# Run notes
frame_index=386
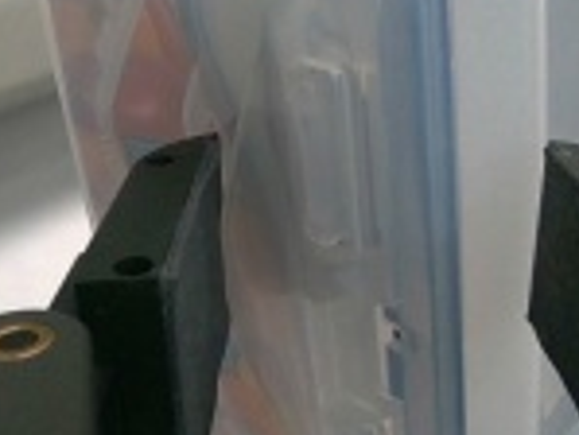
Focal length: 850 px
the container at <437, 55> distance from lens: 9.6 centimetres.
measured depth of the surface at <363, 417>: 12.8 centimetres.
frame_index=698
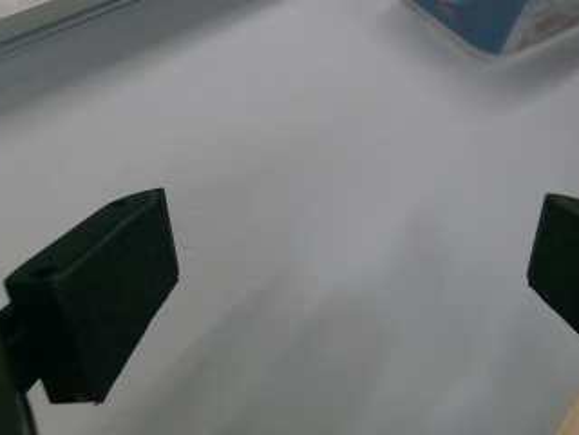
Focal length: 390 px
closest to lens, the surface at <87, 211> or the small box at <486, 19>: The surface at <87, 211>.
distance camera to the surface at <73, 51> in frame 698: 20.1 centimetres.
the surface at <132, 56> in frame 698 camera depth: 19.9 centimetres.
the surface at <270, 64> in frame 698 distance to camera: 19.7 centimetres.
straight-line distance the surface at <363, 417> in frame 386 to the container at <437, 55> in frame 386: 5.9 centimetres.
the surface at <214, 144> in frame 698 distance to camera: 17.0 centimetres.
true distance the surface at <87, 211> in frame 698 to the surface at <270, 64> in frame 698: 10.8 centimetres.
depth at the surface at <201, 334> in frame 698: 12.9 centimetres.
